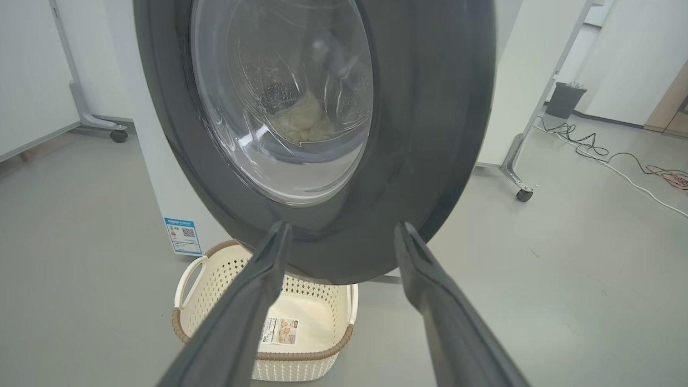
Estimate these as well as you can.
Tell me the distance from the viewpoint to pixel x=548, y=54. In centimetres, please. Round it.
Around 100 cm.
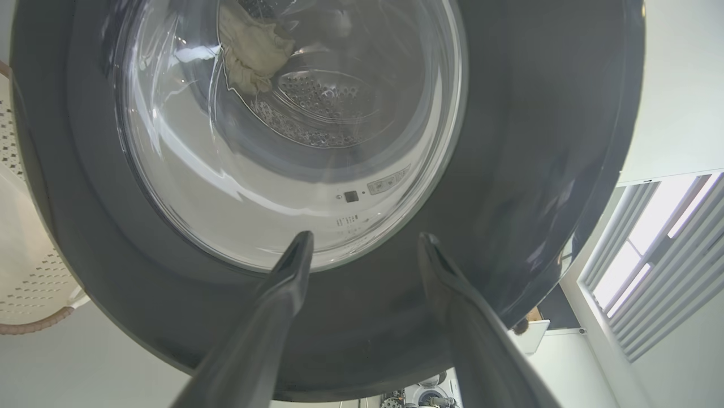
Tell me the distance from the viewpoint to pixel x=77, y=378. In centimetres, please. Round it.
Around 42 cm.
